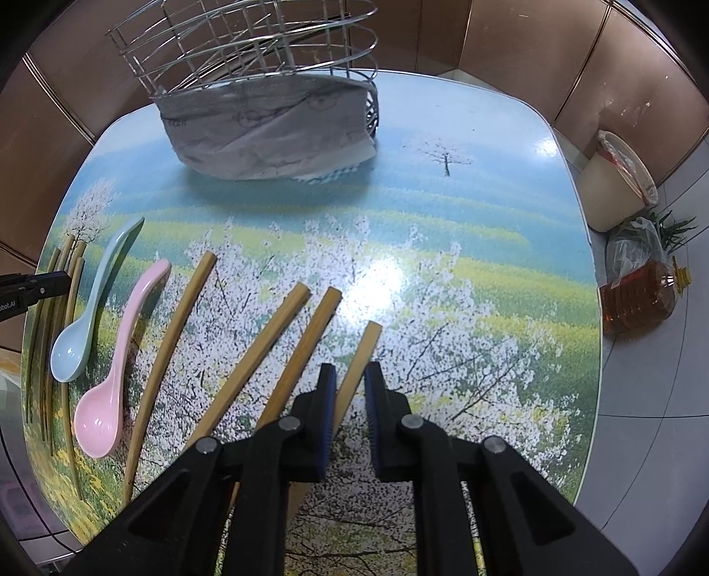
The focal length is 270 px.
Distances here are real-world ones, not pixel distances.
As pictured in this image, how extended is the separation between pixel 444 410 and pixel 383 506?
6.1 cm

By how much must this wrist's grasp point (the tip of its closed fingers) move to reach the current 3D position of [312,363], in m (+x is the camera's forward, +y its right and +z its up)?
(0.003, -0.020, 0.004)

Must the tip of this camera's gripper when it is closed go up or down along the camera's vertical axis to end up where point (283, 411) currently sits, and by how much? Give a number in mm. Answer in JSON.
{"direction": "down", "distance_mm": 21}

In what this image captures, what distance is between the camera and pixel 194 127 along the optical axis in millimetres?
109

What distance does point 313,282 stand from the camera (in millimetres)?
144

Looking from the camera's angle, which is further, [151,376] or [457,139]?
[457,139]

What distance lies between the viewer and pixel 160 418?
0.13m

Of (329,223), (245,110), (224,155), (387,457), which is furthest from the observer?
(329,223)

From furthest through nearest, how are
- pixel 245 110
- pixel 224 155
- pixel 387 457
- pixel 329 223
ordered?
pixel 329 223 → pixel 224 155 → pixel 245 110 → pixel 387 457

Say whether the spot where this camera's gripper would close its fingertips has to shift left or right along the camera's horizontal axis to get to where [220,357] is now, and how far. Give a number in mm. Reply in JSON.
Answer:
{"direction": "left", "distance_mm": 72}

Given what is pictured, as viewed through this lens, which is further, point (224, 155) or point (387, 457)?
point (224, 155)

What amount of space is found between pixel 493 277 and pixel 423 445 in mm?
110

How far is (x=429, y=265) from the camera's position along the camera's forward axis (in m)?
0.14

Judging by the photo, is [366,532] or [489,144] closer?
[366,532]

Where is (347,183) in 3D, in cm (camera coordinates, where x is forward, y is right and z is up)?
(16.0, -0.2, 7.2)

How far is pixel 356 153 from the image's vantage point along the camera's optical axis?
140 millimetres

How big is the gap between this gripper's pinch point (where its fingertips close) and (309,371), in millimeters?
22

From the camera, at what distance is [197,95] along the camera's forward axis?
0.298ft

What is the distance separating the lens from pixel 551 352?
0.413 feet

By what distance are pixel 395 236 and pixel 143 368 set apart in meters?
0.18

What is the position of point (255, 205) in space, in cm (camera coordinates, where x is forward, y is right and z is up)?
(15.9, -6.1, 6.0)

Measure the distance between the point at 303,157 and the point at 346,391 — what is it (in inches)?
4.83

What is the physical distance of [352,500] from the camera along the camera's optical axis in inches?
4.42

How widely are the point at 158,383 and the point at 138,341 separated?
0.04 metres

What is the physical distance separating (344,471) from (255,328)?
0.09m

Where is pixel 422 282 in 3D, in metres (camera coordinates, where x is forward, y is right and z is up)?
(0.141, 0.038, 0.009)

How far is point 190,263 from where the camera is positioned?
0.15 m
